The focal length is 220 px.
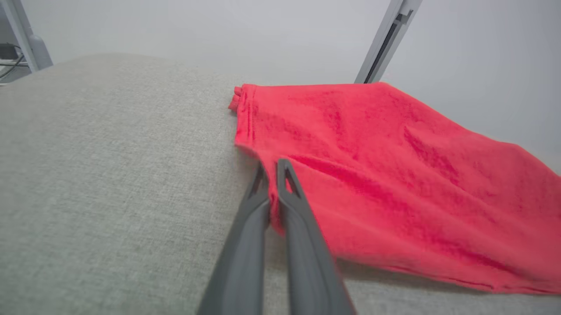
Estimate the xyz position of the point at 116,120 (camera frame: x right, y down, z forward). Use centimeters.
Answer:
(-16.1, -2.9, 20.6)

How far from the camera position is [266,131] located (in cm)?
21.2

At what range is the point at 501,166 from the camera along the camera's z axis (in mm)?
208

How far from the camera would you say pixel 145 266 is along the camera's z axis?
120 mm

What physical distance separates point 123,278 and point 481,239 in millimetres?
241

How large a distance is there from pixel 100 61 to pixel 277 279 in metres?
0.388

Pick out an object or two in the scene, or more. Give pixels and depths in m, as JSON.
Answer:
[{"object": "red cloth", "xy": [393, 175], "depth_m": 0.195}]

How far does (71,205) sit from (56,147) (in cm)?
6.9

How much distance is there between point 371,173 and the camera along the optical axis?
0.190m

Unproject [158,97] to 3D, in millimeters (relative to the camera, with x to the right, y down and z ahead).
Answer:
(-144, -64, 253)

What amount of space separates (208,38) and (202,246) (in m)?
0.608

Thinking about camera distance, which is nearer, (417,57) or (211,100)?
(211,100)

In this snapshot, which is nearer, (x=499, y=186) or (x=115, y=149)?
(x=115, y=149)

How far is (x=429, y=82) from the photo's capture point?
636 mm

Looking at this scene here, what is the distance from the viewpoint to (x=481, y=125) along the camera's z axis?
702 millimetres

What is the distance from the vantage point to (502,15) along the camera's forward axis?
1.664 feet

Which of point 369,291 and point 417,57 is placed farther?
point 417,57

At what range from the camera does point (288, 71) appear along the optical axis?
2.094 ft
